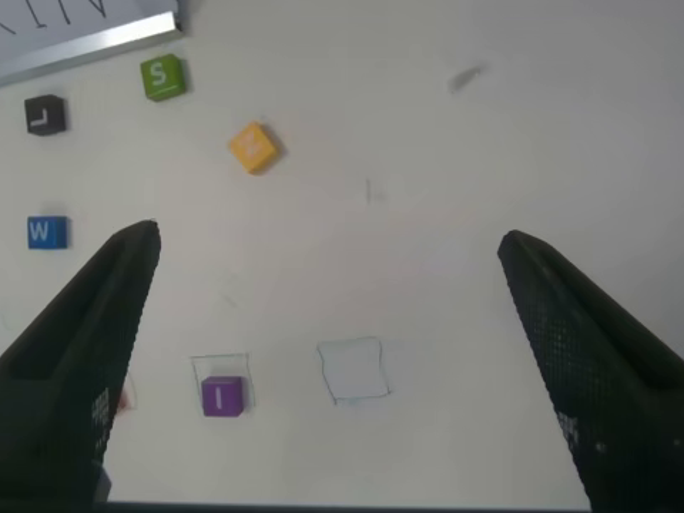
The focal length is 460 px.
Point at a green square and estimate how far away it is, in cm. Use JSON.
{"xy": [161, 70], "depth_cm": 37.1}
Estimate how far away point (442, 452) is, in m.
0.349
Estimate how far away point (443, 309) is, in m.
0.345
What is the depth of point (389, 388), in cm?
35.7
